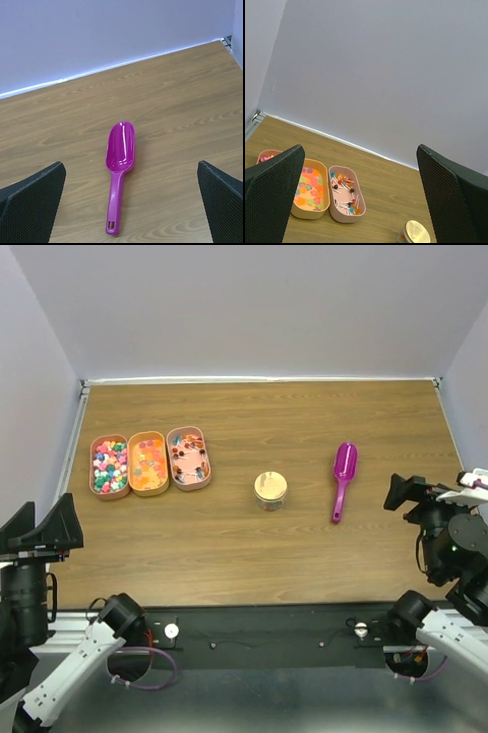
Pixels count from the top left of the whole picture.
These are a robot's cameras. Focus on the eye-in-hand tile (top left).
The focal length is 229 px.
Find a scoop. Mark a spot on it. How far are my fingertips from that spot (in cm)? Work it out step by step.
Where the fingertips would meet: pixel (129, 167), depth ≈ 14.9 cm
Scoop: pixel (120, 152), depth ≈ 48.1 cm
Ahead = object depth - fingertip depth = 48.1 - 14.9 = 33.2 cm
Right of the fingertips ≈ -3.3 cm
Down from the fingertips ≈ 1.4 cm
Straight-line distance = sqrt(ahead^2 + right^2 + down^2) = sqrt(33.2^2 + (-3.3)^2 + 1.4^2) = 33.4 cm
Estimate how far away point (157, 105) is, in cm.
58.7
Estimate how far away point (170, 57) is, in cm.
69.8
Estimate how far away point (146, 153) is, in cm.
50.6
